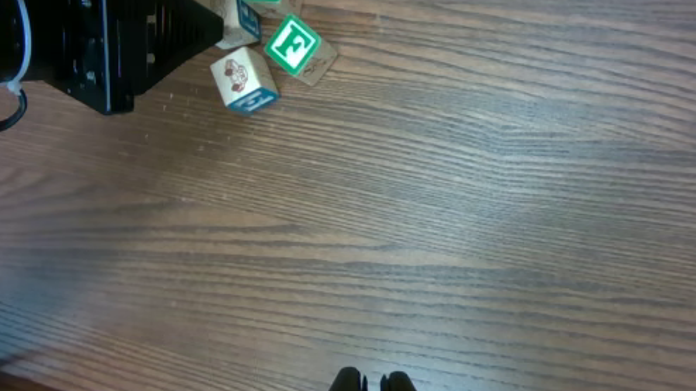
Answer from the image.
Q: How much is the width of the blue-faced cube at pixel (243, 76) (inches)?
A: 1.4 in
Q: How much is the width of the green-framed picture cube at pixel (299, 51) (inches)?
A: 1.6 in
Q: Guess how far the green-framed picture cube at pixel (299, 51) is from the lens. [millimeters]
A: 292 mm
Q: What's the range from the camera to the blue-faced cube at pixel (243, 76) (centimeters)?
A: 30.2 cm
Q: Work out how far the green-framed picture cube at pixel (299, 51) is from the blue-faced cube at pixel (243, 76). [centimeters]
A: 4.3 cm
